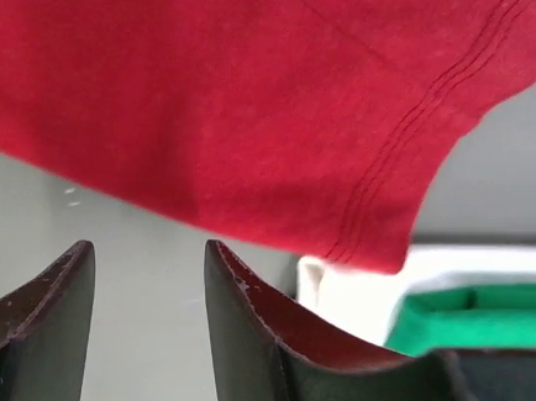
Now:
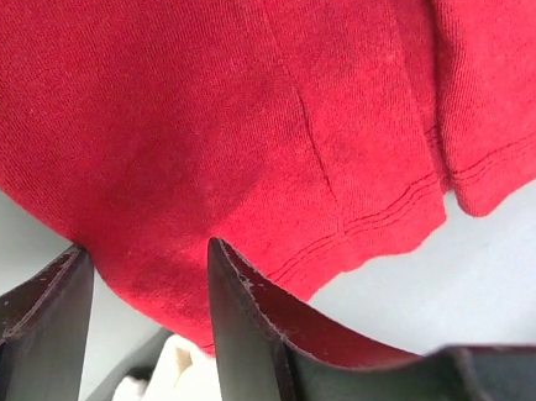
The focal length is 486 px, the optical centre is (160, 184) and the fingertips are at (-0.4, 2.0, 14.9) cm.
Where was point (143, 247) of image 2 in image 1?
[222, 186]
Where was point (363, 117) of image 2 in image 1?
out of view
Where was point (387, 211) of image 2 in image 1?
[472, 53]
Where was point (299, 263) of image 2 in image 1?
[398, 145]
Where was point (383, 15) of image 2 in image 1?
out of view
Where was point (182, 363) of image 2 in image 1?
[317, 276]
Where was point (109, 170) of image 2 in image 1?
[148, 135]
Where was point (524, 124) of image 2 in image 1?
out of view
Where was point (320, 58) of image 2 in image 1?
out of view
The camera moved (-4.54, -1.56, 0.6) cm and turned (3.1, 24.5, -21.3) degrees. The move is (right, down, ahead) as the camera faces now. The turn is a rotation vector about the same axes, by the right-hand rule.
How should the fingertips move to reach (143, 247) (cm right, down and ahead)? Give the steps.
Same point in image 1: (222, 186)
Lens distortion: small
Corrected for the turn = (222, 186) rotated by (-3.1, -24.5, 21.3) degrees = (4, 196)
Shift in x = 4 - 143 = -139 px
Pixels from centre = 4 - 160 = -156 px
Depth = (focal length · move right - pixels from centre · move ahead) / shift = (486 · (-4.54) - (-156) · 0.6) / (-139) = (-2206.44 - (-93.6)) / (-139) = -2112.84 / (-139) = 15.2 cm
Right of the camera = (x - centre x) · depth / focal length = (143 - 160) · 15.2 / 486 = -0.5 cm
Down from the camera = (y - centre y) · depth / focal length = (247 - 184) · 15.2 / 486 = 2.0 cm
Offset = (right, down, depth) - fingertips = (-0.5, 2.0, 15.2) - (-0.4, 2.0, 14.9) = (-0.1, 0.0, 0.3) cm
Would the fingertips close on that exact spot? yes
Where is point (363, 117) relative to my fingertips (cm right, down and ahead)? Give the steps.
Same point in image 1: out of view, so can't triangulate
Depth ≈ 14.8 cm
Right of the camera = (x - centre x) · depth / focal length = (363 - 160) · 14.8 / 486 = 6.2 cm
Down from the camera = (y - centre y) · depth / focal length = (117 - 184) · 14.8 / 486 = -2.0 cm
Offset = (right, down, depth) - fingertips = (6.2, -2.0, 14.8) - (-0.4, 2.0, 14.9) = (6.6, -4.0, -0.1) cm
Would the fingertips close on that exact spot? no
